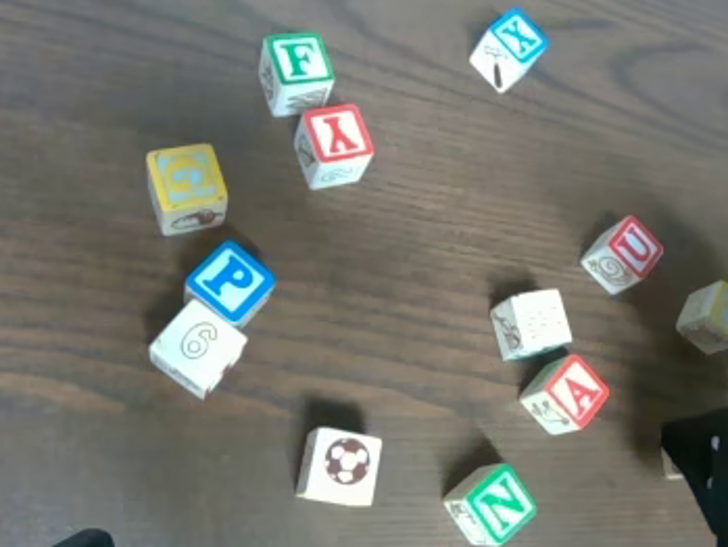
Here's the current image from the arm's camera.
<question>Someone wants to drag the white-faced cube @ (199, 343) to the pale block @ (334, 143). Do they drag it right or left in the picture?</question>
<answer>Right.</answer>
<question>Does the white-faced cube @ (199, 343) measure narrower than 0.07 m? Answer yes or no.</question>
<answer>Yes.</answer>
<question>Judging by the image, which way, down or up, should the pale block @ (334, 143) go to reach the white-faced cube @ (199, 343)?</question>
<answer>Down.</answer>
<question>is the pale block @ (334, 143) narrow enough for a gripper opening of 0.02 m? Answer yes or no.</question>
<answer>No.</answer>
